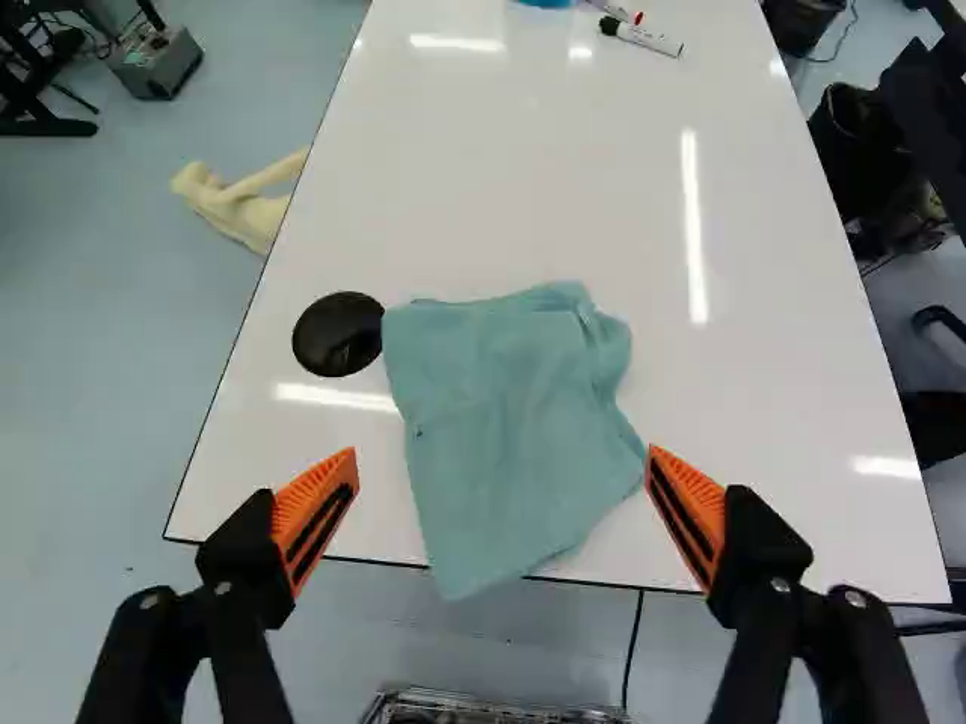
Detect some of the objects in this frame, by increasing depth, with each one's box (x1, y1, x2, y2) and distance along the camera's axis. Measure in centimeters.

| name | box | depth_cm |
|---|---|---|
| teal cloth | [382, 282, 645, 599] | 26.1 |
| black round lid | [291, 291, 385, 377] | 33.5 |
| whiteboard marker | [599, 17, 684, 59] | 49.4 |
| black trash bin | [808, 83, 913, 223] | 100.4 |

